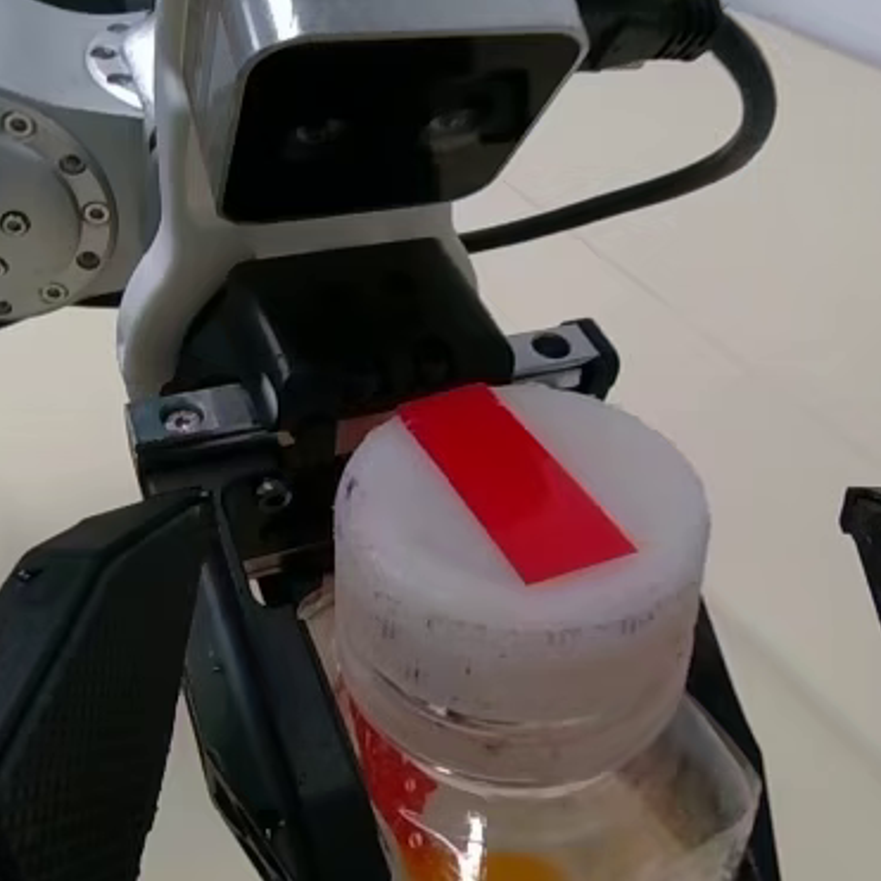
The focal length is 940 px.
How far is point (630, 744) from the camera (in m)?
0.099
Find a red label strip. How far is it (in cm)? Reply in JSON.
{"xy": [525, 499], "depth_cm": 9.7}
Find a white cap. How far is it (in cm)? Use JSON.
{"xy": [509, 680], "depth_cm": 8.7}
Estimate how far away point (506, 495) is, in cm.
9.8
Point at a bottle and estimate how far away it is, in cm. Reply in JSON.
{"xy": [552, 644], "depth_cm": 8.5}
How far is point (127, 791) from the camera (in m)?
0.074
